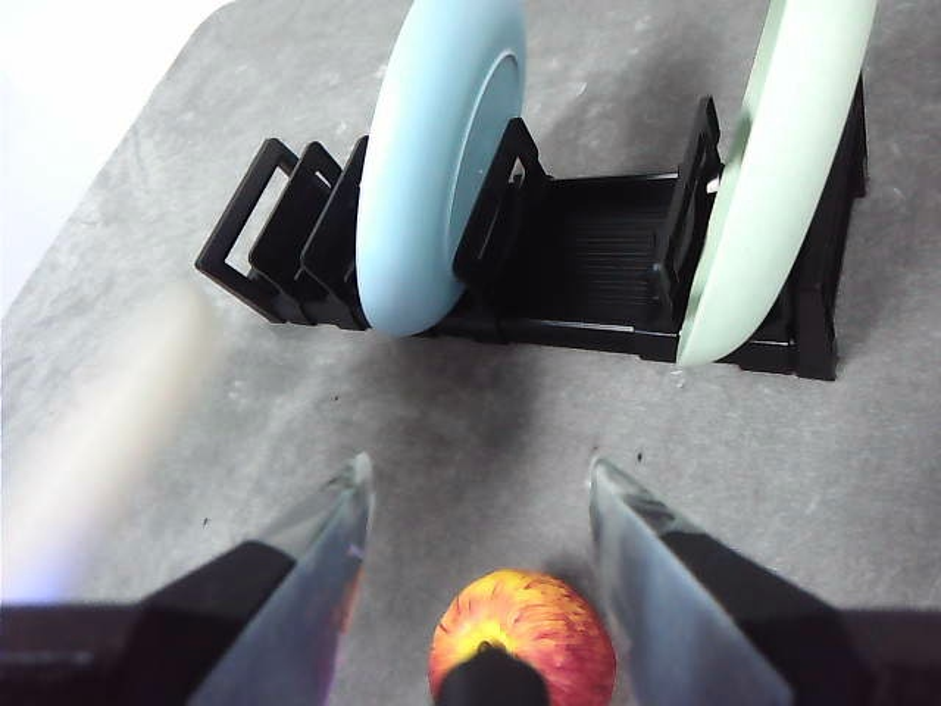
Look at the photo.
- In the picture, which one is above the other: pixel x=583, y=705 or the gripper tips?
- The gripper tips.
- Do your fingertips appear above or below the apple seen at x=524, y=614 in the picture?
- Above.
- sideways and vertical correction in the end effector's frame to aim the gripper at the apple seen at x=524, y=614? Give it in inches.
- Right 0.7 inches / down 4.5 inches.
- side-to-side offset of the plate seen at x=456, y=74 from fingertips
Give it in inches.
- Left 0.4 inches.
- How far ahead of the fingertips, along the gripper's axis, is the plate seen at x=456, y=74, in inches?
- ~7.2 inches.
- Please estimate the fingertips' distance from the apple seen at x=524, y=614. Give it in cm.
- ~14.5 centimeters.
